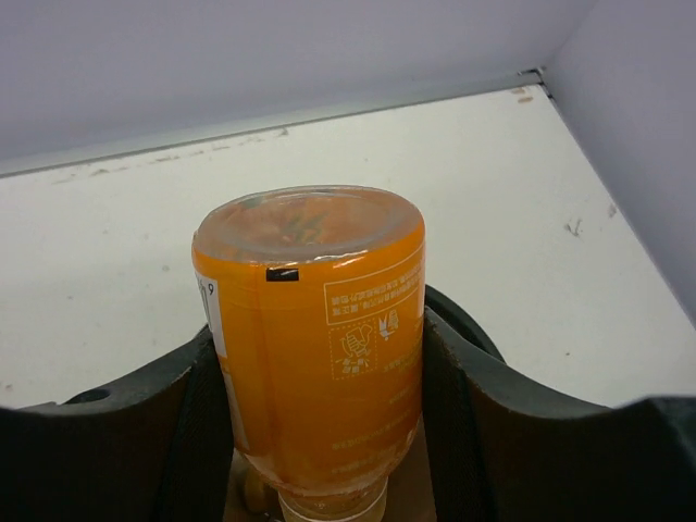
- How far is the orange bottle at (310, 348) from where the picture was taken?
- approximately 101 mm
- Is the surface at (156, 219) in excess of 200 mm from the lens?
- yes
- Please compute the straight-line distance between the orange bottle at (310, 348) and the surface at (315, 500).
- approximately 56 mm
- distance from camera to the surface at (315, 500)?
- approximately 125 mm
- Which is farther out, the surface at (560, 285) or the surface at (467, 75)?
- the surface at (467, 75)
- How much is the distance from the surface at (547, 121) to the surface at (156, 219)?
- approximately 600 mm
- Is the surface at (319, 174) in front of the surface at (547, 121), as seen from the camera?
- yes
